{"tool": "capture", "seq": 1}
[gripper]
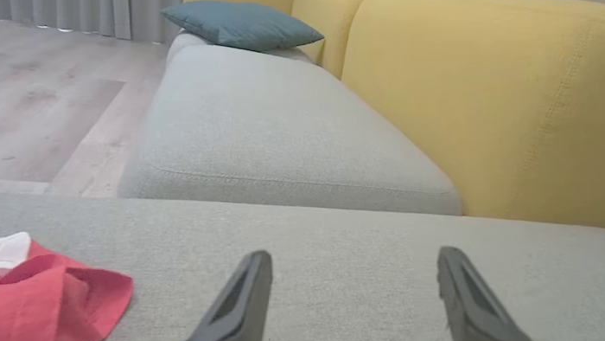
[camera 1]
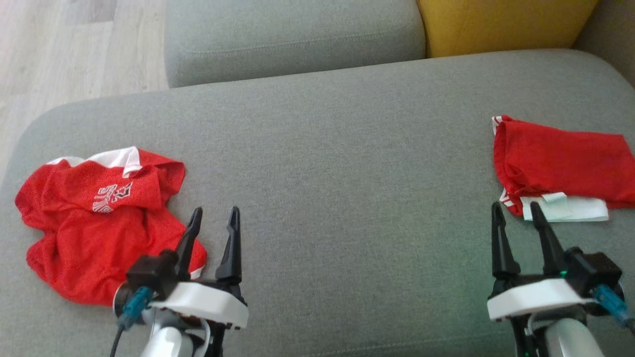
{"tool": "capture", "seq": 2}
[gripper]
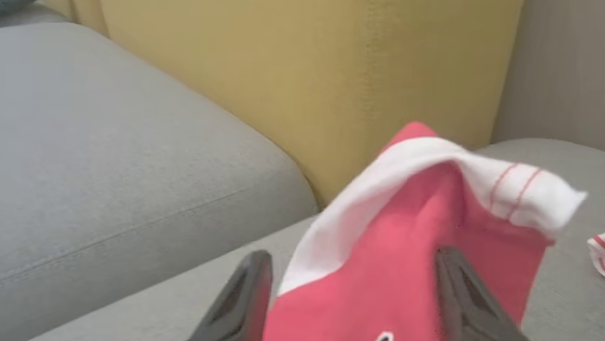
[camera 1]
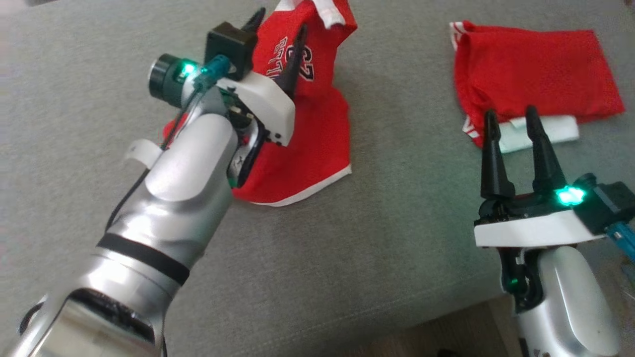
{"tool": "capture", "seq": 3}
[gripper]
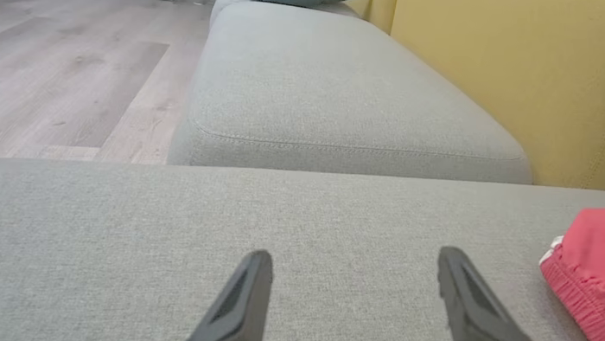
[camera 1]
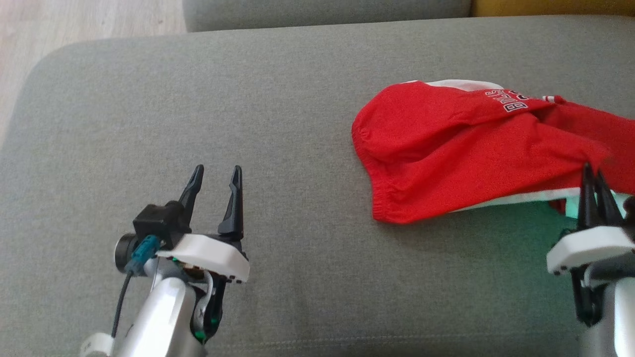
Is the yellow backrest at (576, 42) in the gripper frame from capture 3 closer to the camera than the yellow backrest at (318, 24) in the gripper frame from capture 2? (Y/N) N
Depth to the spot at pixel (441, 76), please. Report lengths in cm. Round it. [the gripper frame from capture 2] 52
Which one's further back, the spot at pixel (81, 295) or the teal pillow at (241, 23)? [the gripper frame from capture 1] teal pillow at (241, 23)
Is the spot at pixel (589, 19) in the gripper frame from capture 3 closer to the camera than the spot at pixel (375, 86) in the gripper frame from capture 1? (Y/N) Y
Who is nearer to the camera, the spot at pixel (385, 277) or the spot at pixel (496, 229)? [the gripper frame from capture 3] spot at pixel (385, 277)
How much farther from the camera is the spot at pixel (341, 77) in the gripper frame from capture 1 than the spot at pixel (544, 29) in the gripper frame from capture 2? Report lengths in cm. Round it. 110
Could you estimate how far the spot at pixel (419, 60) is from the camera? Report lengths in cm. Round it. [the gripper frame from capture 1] 105
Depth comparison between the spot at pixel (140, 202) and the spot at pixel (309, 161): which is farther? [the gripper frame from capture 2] spot at pixel (309, 161)
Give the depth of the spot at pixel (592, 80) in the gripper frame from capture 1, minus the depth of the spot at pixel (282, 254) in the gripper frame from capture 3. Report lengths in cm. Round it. 32
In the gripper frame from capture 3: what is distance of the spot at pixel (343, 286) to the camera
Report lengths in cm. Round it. 26
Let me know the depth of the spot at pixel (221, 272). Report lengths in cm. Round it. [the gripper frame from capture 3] 27
